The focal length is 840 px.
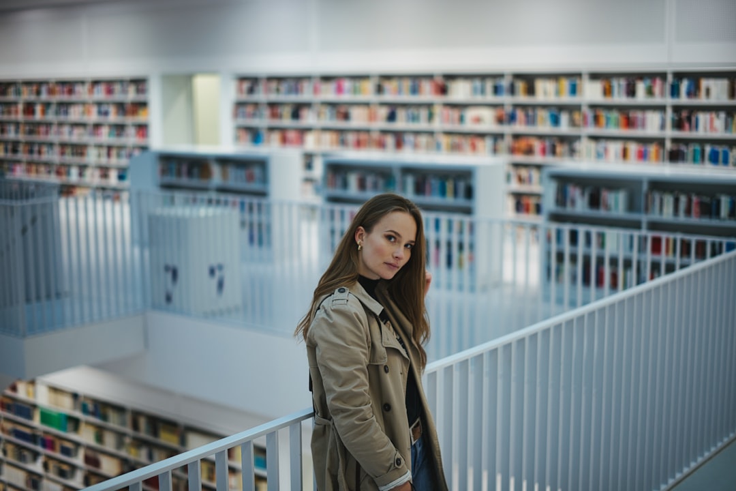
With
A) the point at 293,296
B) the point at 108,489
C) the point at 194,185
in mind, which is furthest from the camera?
the point at 194,185

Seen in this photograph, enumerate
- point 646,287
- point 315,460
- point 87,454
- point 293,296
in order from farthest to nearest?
point 87,454 → point 293,296 → point 646,287 → point 315,460

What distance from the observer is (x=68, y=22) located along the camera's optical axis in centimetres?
1390

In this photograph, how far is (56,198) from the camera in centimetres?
700

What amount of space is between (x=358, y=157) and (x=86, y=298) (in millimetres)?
3031

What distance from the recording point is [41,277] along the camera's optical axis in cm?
682

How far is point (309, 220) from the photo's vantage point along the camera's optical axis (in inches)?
257

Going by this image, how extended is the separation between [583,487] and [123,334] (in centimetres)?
516

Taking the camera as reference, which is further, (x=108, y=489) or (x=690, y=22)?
(x=690, y=22)

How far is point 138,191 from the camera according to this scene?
7387mm

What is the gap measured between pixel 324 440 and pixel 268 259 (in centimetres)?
667

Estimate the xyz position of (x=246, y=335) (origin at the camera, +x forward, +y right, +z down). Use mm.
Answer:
(6887, -1002, 738)

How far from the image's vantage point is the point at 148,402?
28.8 ft

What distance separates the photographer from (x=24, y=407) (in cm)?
975

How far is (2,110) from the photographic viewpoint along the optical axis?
15586 mm

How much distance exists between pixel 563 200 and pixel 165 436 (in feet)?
15.3

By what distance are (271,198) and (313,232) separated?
68 cm

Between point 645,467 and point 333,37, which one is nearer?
point 645,467

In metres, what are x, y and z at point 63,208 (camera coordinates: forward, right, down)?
(14.00, -5.10, -0.62)

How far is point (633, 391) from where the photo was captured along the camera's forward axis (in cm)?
327

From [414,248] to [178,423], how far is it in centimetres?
700

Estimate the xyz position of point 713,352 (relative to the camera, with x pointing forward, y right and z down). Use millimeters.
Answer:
(3969, 1639, 506)

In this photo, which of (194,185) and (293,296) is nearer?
(293,296)
